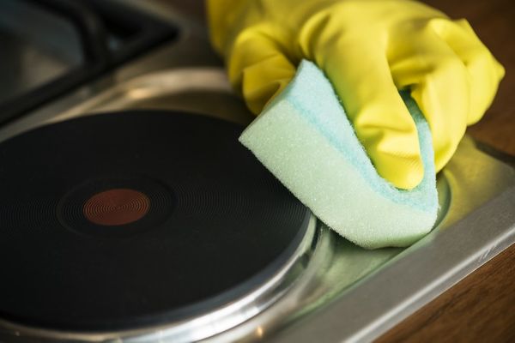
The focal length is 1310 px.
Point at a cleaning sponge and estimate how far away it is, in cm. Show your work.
Location: (339, 165)
Edge pixels: (269, 104), (421, 236)
Apparent size = √((421 − 269)² + (236 − 104)²) = 201 px
Physical size ≈ 8.6 cm
Depth = focal length × physical size ÷ apparent size = 1310 × 8.6 ÷ 201 = 56.0 cm
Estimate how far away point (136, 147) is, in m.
0.63
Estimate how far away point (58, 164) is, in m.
0.61
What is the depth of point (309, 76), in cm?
57.0
